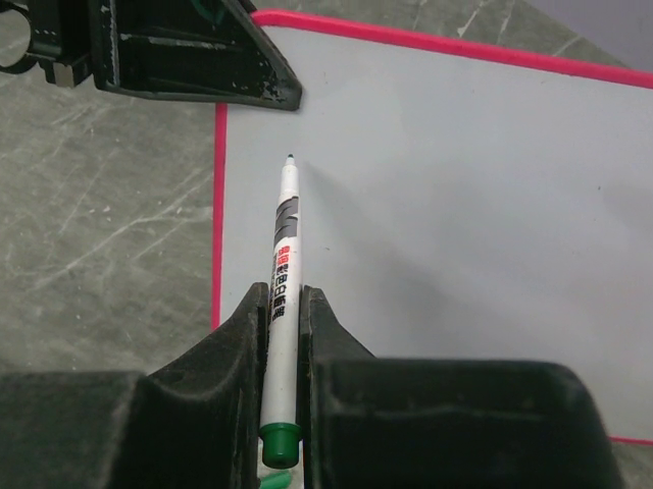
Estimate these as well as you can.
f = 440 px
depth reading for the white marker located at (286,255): 14.7 centimeters
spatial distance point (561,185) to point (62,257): 40.3 centimeters
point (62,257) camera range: 39.6 centimeters
